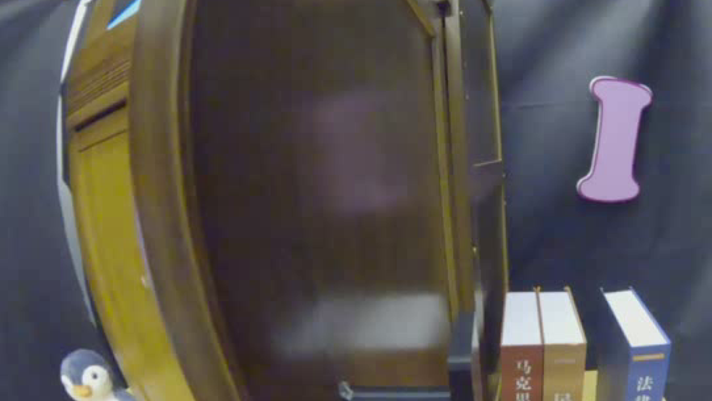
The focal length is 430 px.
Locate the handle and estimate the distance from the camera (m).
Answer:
(465, 388), 0.097 m

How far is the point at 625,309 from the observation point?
354 mm

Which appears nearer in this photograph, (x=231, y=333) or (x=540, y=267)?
(x=231, y=333)

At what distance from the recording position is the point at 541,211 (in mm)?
799

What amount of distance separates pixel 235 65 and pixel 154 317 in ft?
1.65

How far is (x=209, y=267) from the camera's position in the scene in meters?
0.09

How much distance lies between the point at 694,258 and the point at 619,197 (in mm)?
241

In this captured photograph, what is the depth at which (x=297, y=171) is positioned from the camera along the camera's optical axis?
13.4cm

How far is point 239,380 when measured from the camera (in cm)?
9.5

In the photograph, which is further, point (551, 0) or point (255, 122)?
point (551, 0)

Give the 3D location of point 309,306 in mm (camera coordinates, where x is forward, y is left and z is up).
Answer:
(132, 16, -38)

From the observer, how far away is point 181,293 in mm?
91

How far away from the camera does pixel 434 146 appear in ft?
0.98

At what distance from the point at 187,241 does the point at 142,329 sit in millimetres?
536

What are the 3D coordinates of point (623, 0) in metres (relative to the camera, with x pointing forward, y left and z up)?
(0.717, -0.538, 0.563)

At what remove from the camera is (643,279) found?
730 mm

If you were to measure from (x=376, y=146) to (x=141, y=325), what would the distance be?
1.630ft
